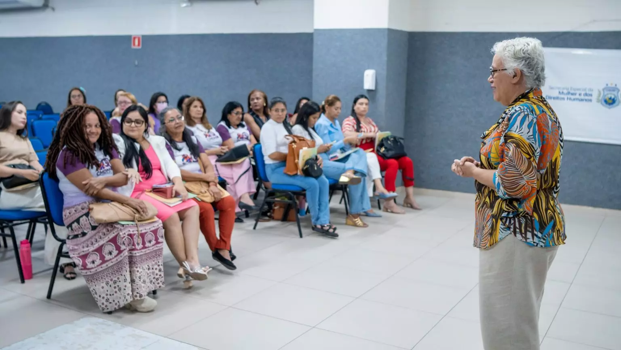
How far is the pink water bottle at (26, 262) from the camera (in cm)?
374.0
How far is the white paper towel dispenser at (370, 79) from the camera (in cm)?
643.0
